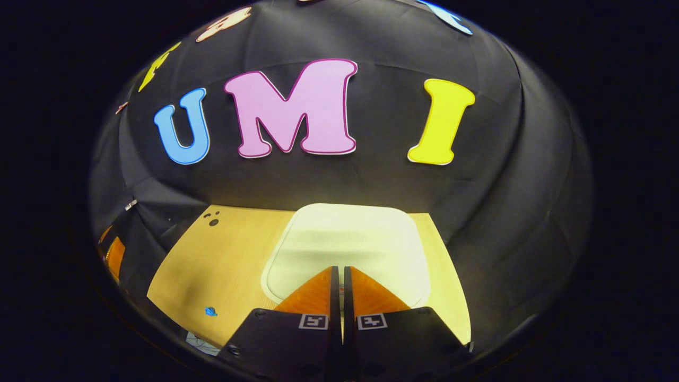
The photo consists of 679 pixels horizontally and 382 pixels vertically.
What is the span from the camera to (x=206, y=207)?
73.9 centimetres

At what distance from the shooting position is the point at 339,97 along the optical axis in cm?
34.0

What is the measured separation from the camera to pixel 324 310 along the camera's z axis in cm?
7.7

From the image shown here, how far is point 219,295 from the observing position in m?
0.34

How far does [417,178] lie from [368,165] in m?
0.17

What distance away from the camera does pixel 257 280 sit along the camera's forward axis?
420 millimetres

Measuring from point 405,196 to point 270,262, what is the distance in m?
0.51

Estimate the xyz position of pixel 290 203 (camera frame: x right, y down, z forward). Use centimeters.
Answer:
(-19.4, 3.5, 65.7)

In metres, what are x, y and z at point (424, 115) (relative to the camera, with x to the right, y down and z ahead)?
(0.217, -0.235, 0.353)

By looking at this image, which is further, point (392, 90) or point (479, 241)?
point (479, 241)

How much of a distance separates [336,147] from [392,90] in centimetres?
22.6

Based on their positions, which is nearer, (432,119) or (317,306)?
(317,306)

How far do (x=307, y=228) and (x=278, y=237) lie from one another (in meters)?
0.40

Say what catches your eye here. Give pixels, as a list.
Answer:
- bin lid (345, 241)

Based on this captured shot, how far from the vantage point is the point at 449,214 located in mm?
632

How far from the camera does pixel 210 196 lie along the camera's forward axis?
0.65 m

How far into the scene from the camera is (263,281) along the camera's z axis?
0.519 ft
